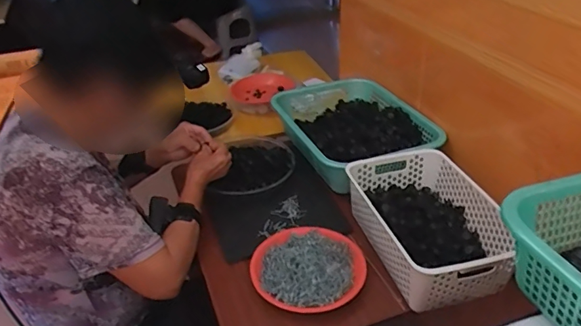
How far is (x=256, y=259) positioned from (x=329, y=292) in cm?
14.9

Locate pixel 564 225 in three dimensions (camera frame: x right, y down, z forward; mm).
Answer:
(312, 71, 546)

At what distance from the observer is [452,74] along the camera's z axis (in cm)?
111.9

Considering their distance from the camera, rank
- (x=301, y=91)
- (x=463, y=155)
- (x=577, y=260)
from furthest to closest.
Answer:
(x=301, y=91), (x=463, y=155), (x=577, y=260)

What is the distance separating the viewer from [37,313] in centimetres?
85.5

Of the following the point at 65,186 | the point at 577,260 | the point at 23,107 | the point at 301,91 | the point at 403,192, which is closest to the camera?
the point at 577,260

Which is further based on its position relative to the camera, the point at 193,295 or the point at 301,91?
the point at 301,91

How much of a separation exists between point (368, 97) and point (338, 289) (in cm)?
67.8

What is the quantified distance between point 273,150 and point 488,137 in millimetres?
482

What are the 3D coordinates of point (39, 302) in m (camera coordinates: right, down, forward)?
(-0.439, 0.243, 0.838)

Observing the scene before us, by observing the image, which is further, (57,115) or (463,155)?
(463,155)

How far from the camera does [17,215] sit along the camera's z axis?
0.743 metres

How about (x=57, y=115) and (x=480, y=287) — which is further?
(x=57, y=115)

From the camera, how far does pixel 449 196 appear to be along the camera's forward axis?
934 millimetres

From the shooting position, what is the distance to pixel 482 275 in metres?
0.735

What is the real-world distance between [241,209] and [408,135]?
0.451 metres

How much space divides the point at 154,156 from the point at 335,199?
0.399 m

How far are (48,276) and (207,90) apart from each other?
1.033 m

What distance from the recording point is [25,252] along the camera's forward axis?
2.520 feet

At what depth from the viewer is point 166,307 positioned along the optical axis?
0.981m

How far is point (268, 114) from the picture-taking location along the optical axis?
4.848 ft

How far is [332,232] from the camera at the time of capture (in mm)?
888

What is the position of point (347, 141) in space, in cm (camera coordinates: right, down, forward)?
(13.2, -4.9, 110.0)
